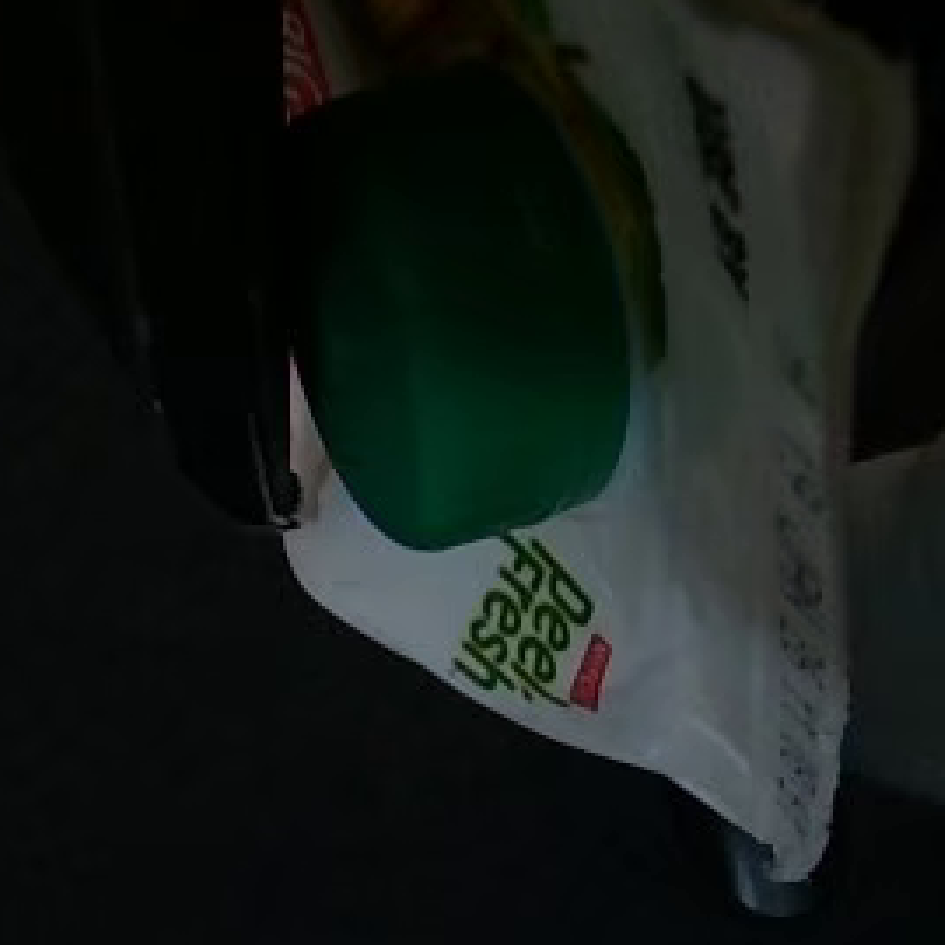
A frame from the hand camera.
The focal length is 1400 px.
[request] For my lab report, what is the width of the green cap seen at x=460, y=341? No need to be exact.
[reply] 2 centimeters.
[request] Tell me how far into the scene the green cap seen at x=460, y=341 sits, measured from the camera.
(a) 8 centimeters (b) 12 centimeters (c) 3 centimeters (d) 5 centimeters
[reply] a
